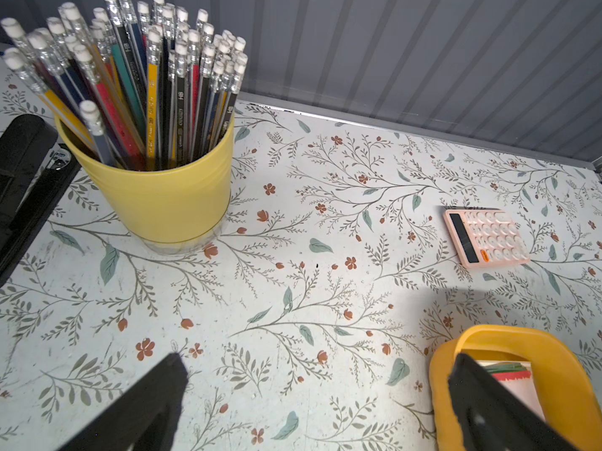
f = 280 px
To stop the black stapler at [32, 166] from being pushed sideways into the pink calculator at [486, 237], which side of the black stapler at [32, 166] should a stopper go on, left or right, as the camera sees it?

right

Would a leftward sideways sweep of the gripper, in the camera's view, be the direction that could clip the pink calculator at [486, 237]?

no

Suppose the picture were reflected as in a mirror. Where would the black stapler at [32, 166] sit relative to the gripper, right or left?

right

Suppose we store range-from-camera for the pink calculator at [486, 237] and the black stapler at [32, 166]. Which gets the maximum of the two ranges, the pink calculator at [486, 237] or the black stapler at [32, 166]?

the pink calculator

